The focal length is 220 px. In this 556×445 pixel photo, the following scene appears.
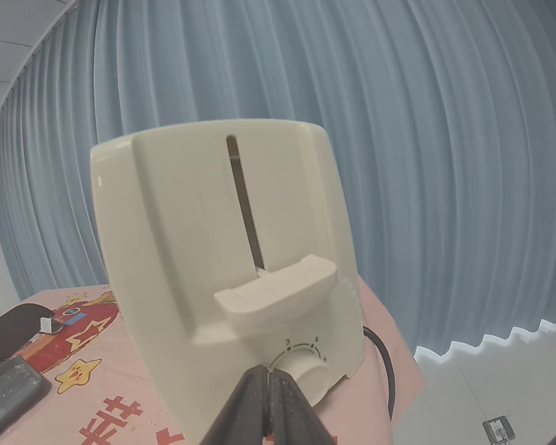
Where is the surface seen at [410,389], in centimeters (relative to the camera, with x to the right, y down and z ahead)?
(20.1, 23.8, 23.7)

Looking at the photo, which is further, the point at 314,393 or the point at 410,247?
the point at 410,247

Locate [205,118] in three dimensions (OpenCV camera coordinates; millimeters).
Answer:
(-295, -439, 860)

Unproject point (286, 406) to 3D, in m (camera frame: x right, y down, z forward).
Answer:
(0.003, 0.060, 0.056)

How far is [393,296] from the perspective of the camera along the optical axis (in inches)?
33.84

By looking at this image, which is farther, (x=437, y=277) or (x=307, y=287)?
(x=437, y=277)

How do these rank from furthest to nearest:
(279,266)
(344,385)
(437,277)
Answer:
(437,277), (344,385), (279,266)

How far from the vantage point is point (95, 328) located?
0.800ft

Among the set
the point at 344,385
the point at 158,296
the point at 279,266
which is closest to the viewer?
the point at 158,296

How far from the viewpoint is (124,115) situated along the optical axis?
36.19 inches

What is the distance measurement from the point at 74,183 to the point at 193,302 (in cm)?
165.2

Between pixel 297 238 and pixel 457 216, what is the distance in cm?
93.8

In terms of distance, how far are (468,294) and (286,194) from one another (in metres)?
1.13

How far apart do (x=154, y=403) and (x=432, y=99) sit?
42.10 inches

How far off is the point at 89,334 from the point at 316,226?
1.152 feet

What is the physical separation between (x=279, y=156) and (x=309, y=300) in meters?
0.06

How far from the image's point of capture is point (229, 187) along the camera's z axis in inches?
3.28

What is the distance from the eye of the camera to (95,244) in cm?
111.9

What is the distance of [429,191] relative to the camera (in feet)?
2.46

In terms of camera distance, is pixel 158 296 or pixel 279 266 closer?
pixel 158 296

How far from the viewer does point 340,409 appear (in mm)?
97

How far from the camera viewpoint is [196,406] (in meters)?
0.07

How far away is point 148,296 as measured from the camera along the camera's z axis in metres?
0.07
